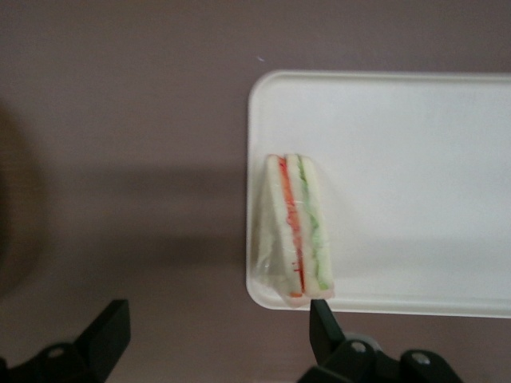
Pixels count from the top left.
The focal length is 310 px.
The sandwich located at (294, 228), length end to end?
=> about 15.2 centimeters
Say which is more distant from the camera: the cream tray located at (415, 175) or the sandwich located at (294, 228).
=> the cream tray
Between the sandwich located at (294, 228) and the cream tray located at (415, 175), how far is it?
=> about 15.2 centimeters
